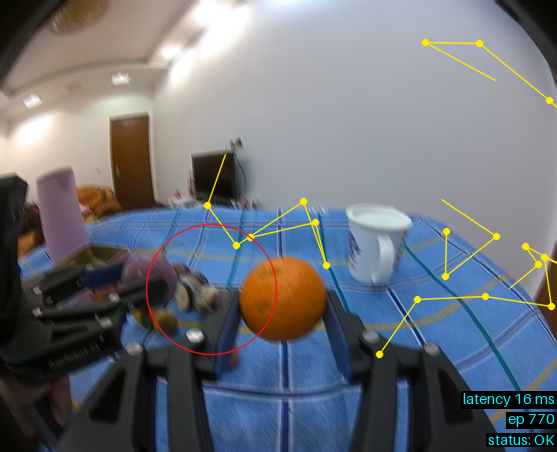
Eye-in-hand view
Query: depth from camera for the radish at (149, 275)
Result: 0.14m.
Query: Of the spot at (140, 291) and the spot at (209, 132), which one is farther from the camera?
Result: The spot at (209, 132).
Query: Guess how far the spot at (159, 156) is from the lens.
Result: 3.29m.
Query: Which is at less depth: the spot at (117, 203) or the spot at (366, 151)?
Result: The spot at (366, 151).
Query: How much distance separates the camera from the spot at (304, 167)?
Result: 1.42m.
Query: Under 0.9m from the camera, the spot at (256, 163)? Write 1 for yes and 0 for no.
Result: 0
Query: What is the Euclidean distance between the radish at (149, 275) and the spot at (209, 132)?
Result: 2.37m.
